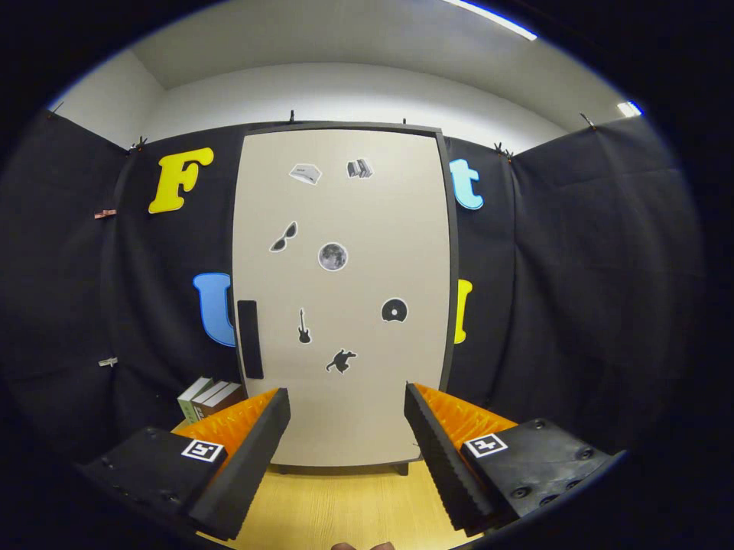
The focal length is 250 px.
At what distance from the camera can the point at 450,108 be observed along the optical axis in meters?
0.988

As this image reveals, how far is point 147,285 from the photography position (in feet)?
2.129

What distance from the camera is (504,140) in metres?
1.021

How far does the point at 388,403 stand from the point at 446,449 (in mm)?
344

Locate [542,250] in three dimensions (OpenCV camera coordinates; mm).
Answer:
(743, -127, 868)

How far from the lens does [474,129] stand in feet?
3.287

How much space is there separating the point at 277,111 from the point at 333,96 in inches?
10.86

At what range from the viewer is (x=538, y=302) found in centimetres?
89.2

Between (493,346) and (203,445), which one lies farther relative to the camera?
(493,346)

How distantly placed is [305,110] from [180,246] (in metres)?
0.820

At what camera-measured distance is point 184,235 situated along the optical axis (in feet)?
2.268

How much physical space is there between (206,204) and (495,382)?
1525 mm

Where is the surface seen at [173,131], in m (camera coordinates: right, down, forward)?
(-0.842, -0.770, 0.686)

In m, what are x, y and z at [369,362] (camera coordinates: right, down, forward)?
(0.006, 0.152, 0.360)

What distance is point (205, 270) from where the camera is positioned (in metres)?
0.715

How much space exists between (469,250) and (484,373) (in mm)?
661

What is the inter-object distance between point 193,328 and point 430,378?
31.76 inches

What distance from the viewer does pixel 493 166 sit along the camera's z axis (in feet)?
3.216

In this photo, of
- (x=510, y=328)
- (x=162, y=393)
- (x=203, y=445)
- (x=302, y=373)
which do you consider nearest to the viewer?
(x=203, y=445)

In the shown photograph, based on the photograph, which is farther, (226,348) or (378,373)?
(226,348)

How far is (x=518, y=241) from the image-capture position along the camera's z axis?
38.81 inches

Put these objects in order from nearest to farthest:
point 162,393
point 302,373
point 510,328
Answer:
point 302,373
point 162,393
point 510,328

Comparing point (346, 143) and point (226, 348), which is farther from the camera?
point (226, 348)
